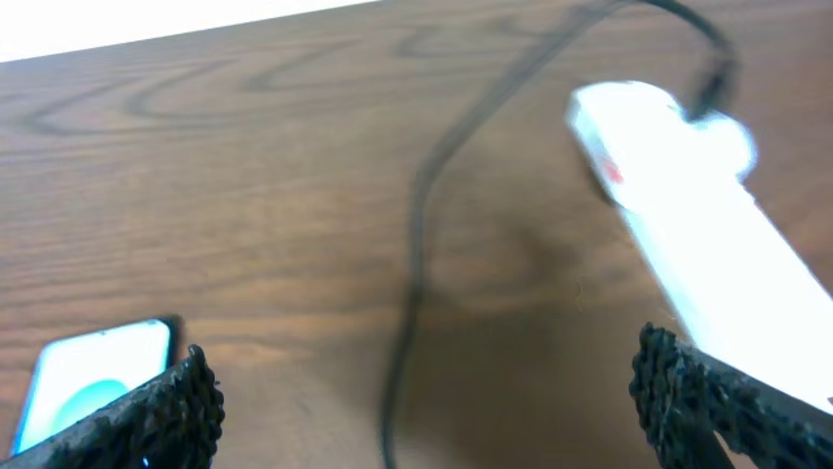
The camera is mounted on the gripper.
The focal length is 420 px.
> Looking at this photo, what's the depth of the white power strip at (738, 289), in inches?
Estimated at 8.2 inches.
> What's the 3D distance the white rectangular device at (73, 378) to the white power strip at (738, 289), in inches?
Best guess: 13.8 inches.
